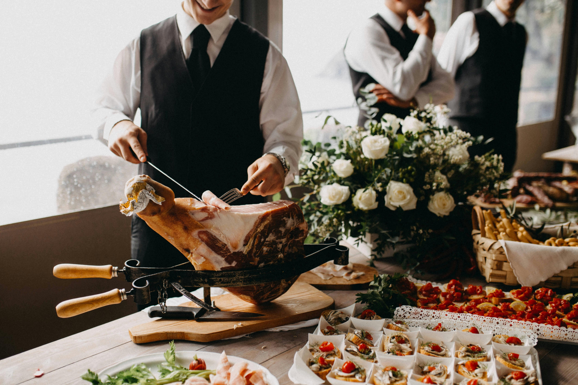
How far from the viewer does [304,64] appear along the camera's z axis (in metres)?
2.92

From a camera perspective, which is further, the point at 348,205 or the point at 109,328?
the point at 348,205

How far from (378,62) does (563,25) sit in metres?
4.57

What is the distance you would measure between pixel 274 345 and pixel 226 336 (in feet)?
0.46

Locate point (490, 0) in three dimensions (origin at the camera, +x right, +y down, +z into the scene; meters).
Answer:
(2.13, -2.03, 4.35)

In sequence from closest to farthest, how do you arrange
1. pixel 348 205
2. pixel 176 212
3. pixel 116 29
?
1. pixel 176 212
2. pixel 348 205
3. pixel 116 29

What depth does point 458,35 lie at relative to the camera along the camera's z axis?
301 centimetres

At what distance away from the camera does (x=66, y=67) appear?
1.95 metres

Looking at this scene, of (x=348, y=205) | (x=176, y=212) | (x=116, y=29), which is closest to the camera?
(x=176, y=212)

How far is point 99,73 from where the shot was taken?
6.80 feet

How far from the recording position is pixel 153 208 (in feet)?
3.60

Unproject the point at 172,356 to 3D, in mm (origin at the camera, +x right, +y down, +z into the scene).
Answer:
(-293, 413, 1034)

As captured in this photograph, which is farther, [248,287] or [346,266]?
[346,266]

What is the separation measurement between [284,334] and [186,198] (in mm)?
511

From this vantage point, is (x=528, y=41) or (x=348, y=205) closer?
(x=348, y=205)

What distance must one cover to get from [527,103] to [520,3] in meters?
2.81

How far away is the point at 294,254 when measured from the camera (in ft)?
4.23

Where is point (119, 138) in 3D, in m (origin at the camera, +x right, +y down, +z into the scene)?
(-0.58, -0.19, 1.42)

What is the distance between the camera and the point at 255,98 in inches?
67.8

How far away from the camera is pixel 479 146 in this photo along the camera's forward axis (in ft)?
10.3

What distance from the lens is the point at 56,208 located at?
6.59 feet

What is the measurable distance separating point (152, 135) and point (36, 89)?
0.67m

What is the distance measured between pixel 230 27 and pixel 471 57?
82.5 inches
